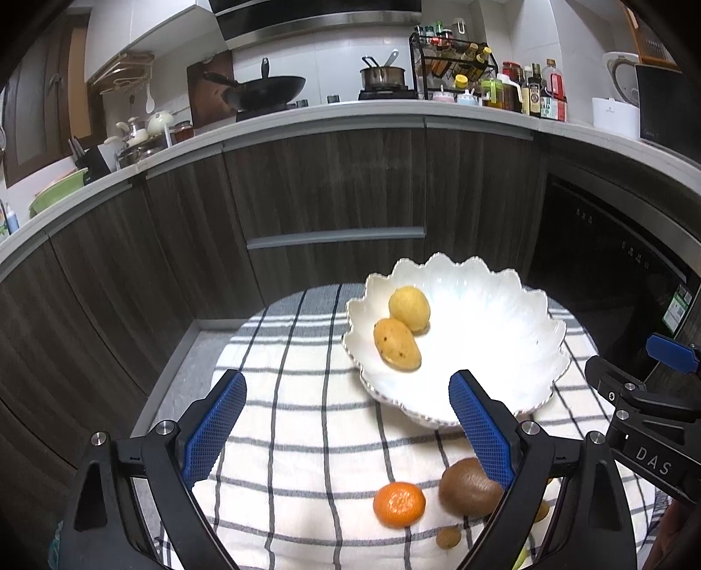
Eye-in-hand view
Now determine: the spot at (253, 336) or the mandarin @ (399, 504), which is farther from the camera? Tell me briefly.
That's the spot at (253, 336).
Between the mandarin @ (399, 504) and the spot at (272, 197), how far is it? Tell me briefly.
I'd say 80.1 cm.
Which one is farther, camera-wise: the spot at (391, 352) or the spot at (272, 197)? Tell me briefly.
Looks like the spot at (272, 197).
